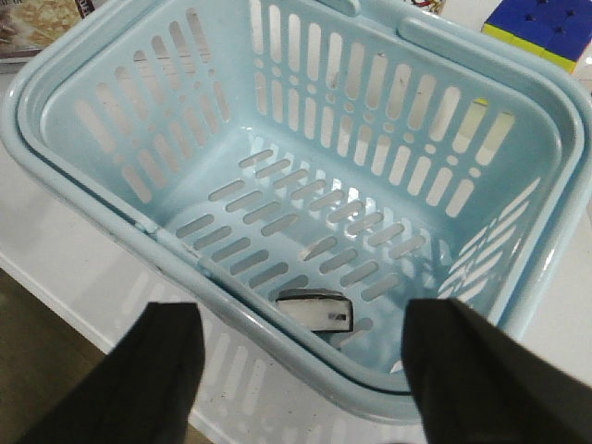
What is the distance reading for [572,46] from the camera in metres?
0.411

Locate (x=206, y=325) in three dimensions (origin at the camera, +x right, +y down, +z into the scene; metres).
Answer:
(-0.075, 0.098, 0.395)

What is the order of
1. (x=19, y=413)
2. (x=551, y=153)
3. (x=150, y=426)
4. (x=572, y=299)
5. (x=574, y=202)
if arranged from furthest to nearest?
1. (x=19, y=413)
2. (x=572, y=299)
3. (x=551, y=153)
4. (x=574, y=202)
5. (x=150, y=426)

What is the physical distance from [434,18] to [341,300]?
197 mm

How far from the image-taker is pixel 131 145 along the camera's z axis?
37.1cm

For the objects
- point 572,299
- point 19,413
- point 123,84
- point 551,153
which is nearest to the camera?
point 551,153

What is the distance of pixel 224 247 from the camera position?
42.0 centimetres

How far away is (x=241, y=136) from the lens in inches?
18.78

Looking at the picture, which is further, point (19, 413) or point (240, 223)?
point (19, 413)

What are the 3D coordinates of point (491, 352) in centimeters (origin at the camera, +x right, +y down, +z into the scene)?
(3.7, 2.6, 8.5)

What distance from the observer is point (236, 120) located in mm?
470

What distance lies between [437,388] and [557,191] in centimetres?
19.0

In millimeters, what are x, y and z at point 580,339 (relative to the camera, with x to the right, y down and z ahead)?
(238, 107, 381)

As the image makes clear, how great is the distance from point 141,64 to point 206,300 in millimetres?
209

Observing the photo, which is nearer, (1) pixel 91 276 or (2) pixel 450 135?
(2) pixel 450 135

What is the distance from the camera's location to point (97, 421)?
72 mm

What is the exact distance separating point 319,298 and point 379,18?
7.80 inches

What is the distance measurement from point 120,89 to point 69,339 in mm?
1098

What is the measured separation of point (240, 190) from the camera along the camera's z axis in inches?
17.69

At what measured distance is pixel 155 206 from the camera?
0.429 m

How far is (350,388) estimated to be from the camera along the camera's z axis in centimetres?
19.2

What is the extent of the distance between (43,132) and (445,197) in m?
0.307
